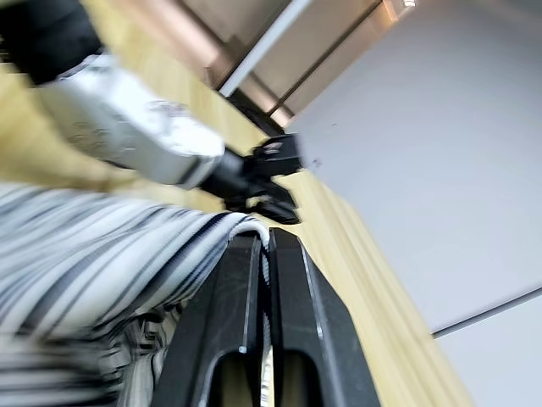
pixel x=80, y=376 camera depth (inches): 6
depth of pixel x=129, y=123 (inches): 8
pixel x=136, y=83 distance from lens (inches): 8
